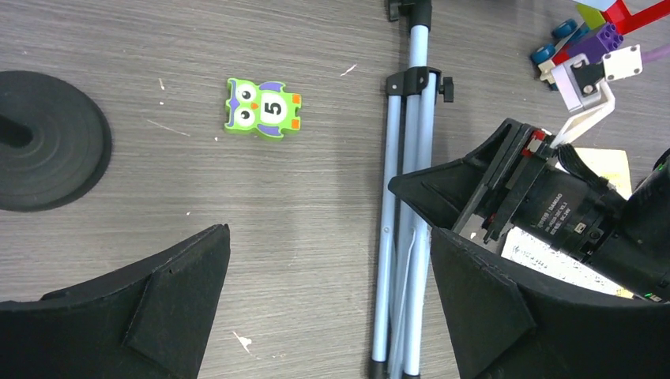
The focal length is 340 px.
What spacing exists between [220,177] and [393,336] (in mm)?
224

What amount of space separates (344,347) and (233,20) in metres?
0.341

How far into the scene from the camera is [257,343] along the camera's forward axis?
0.313 m

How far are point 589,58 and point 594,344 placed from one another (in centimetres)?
47.6

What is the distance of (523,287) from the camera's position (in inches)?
3.10

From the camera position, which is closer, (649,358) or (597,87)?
(649,358)

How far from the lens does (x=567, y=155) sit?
9.89 inches

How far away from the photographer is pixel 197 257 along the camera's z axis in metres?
0.113

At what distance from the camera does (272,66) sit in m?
0.341

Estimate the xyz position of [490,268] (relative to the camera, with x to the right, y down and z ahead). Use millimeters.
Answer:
(43, 21, 93)

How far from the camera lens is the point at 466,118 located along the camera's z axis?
41.9 cm

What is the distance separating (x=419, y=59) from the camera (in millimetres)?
370

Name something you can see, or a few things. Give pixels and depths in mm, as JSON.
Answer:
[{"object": "green owl block", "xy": [263, 109], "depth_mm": 316}]

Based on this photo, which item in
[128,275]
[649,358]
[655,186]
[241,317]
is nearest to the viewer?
[649,358]

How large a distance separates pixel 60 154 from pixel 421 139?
31.2 cm

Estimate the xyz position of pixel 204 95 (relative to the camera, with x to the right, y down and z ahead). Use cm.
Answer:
(-12.1, -9.0, 31.6)

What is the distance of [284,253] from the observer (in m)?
0.329

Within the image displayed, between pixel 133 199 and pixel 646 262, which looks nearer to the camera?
pixel 646 262
